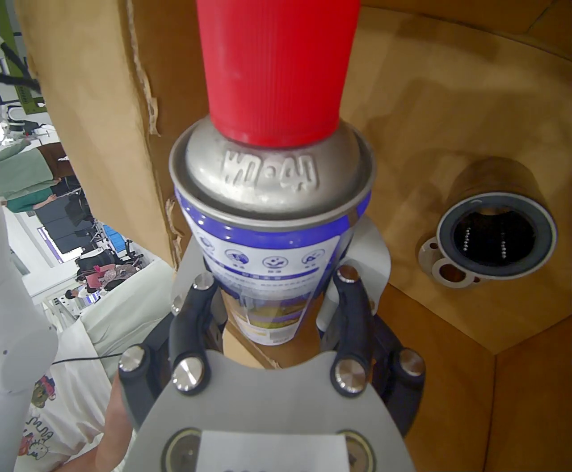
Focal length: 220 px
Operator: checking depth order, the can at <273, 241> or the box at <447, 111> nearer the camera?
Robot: can
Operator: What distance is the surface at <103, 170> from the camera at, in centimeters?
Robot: 15.7
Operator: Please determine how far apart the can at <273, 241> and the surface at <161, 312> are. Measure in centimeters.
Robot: 67.9
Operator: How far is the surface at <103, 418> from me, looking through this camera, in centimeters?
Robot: 46.3
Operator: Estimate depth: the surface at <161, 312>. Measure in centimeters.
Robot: 60.2
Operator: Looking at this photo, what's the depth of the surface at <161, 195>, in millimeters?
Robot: 145
